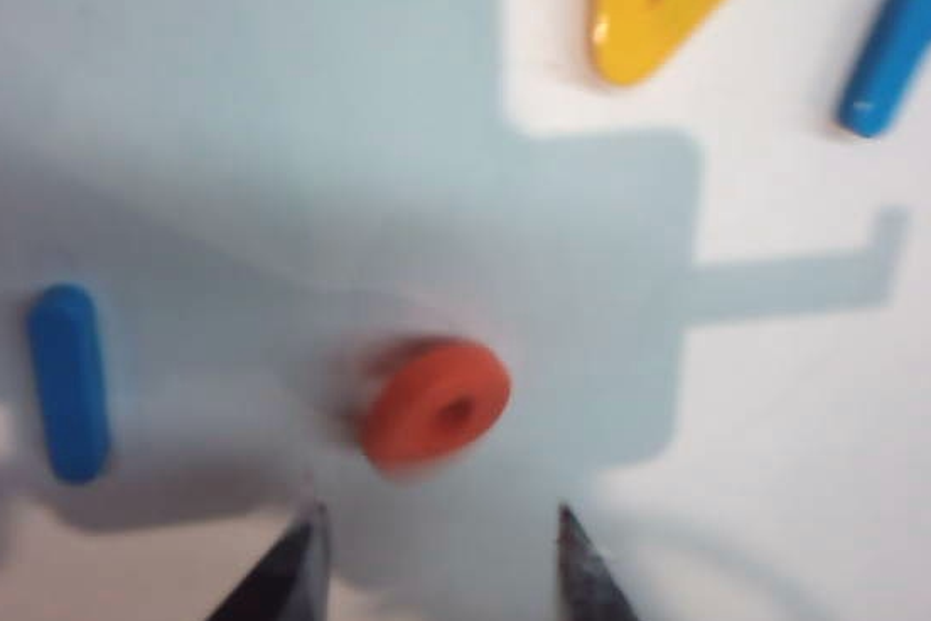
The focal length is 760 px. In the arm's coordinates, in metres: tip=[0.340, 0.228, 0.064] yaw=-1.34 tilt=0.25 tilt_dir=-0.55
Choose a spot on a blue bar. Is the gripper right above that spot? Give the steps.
Blue bar: pixel (68, 382)
Spot straight below the gripper: (427, 382)
Gap right in the image ≈ -0.052 m
Gap up in the image ≈ 0.007 m
Image right, in the arm's axes = (cos(yaw), sin(yaw)) = (cos(-1.34), sin(-1.34)) = (0.229, -0.973)
Image up, in the arm's axes = (-sin(yaw), cos(yaw)) = (0.973, 0.229)
Move = gap right × image right + gap up × image up = -0.052 × (0.229, -0.973) + 0.007 × (0.973, 0.229) = (-0.005, 0.052) m
New position = tip + move = (0.340, 0.228) + (-0.005, 0.052) = (0.335, 0.280) m
Length of the move = √((-0.005)² + 0.052²) = 0.052 m
Lined up (within 0.02 m)? 0.052 ≥ 0.02, so no
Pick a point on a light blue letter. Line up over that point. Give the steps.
Light blue letter: pixel (908, 48)
Spot straight below the gripper: (427, 382)
Gap right in the image ≈ 0.071 m
Gap up in the image ≈ 0.053 m
Image right, in the arm's axes = (cos(yaw), sin(yaw)) = (cos(-1.34), sin(-1.34)) = (0.229, -0.973)
Image up, in the arm's axes = (-sin(yaw), cos(yaw)) = (0.973, 0.229)
Move = gap right × image right + gap up × image up = 0.071 × (0.229, -0.973) + 0.053 × (0.973, 0.229) = (0.068, -0.057) m
New position = tip + move = (0.340, 0.228) + (0.068, -0.057) = (0.408, 0.171) m
Length of the move = √(0.068² + (-0.057)²) = 0.089 m
Lined up already (within 0.02 m)? 0.089 ≥ 0.02, so no
